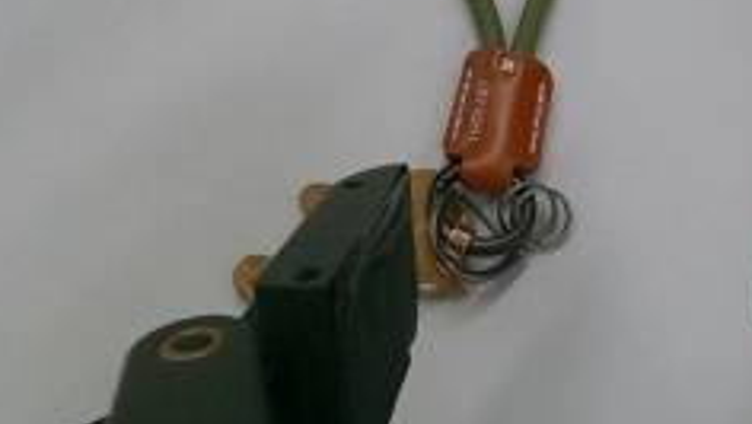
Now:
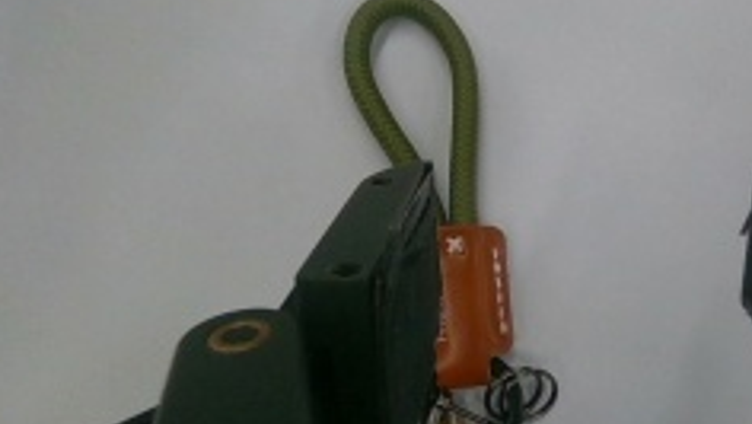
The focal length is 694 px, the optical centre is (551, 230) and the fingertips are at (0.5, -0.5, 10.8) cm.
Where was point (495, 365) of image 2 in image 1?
[516, 173]
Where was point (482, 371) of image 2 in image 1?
[503, 174]
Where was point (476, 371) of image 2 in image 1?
[498, 173]
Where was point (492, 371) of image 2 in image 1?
[511, 178]
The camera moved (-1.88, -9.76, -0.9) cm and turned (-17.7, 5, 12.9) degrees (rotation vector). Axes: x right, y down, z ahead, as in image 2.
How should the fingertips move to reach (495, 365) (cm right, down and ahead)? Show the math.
Same point in image 1: (516, 173)
Lens distortion: small
Without the rotation = (516, 173) rotated by (17.7, -5, -12.9) degrees = (411, -38)
Disparity in y = -38 - 365 = -403 px
Pixels from centre = -38 - 230 = -268 px
Depth = (focal length * move down - pixels from centre * move ahead) / disparity = (694 * (-9.76) - (-268) * (-0.9)) / (-403) = (-6773.44 - 241.2) / (-403) = -7014.64 / (-403) = 17.4 cm
Right of the camera = (x - centre x) * depth / focal length = (495 - 551) * 17.4 / 694 = -1.4 cm
Down from the camera = (y - centre y) * depth / focal length = (365 - 230) * 17.4 / 694 = 3.4 cm
Offset = (right, down, depth) - fingertips = (-1.4, 3.4, 17.4) - (0.5, -0.5, 10.8) = (-1.9, 3.9, 6.6) cm
Would closing now pinch that exact spot? no
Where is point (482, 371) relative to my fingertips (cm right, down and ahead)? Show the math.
Same point in image 1: (503, 174)
Lens distortion: small
Without the rotation = (503, 174) rotated by (17.7, -5, -12.9) degrees = (398, -34)
Disparity in y = -34 - 371 = -405 px
Pixels from centre = -34 - 230 = -264 px
Depth = (focal length * move down - pixels from centre * move ahead) / disparity = (694 * (-9.76) - (-264) * (-0.9)) / (-405) = (-6773.44 - 237.6) / (-405) = -7011.04 / (-405) = 17.3 cm
Right of the camera = (x - centre x) * depth / focal length = (482 - 551) * 17.3 / 694 = -1.7 cm
Down from the camera = (y - centre y) * depth / focal length = (371 - 230) * 17.3 / 694 = 3.5 cm
Offset = (right, down, depth) - fingertips = (-1.7, 3.5, 17.3) - (0.5, -0.5, 10.8) = (-2.2, 4.0, 6.5) cm
Would closing now pinch that exact spot? no
